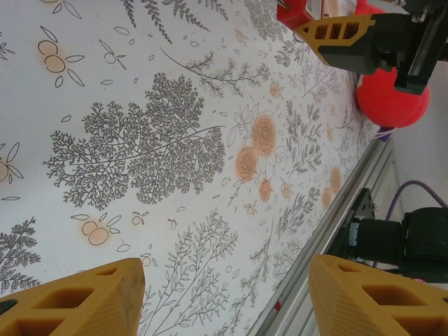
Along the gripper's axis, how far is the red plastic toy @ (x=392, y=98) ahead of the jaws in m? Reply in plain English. That'd be 0.359 m.
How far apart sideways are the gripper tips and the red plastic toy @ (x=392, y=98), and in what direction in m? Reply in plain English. It comes to 0.258 m to the right.
